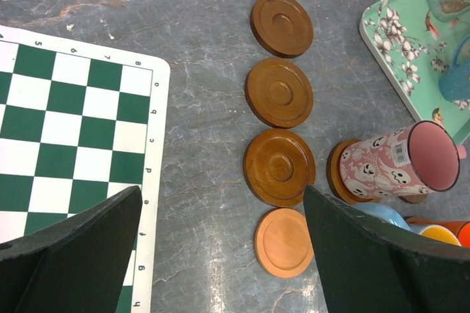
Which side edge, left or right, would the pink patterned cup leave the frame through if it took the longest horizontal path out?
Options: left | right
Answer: left
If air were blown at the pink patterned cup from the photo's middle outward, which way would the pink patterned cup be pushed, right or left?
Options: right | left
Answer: right
